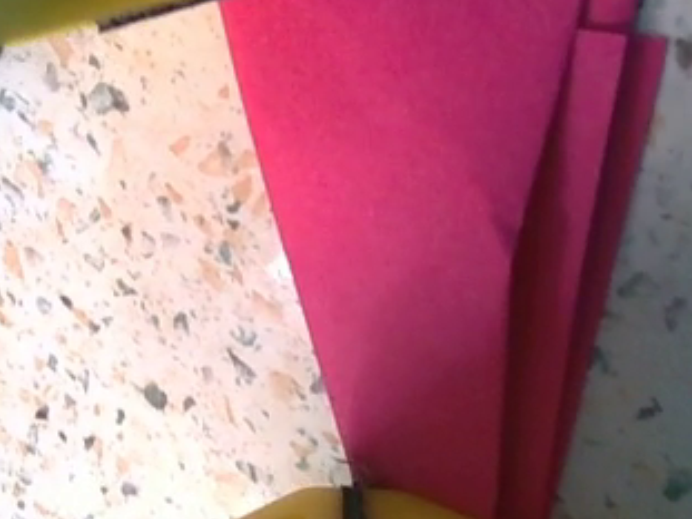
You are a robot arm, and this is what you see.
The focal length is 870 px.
With the spot at pixel <366, 203> set to zero depth, the spot at pixel <7, 444> sits at 0.047 m.
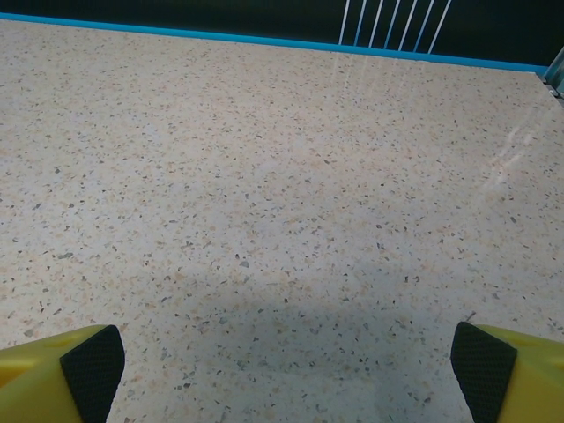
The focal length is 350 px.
With the spot at pixel <79, 312> set to zero depth, the spot at pixel <285, 93> sits at 0.142 m.
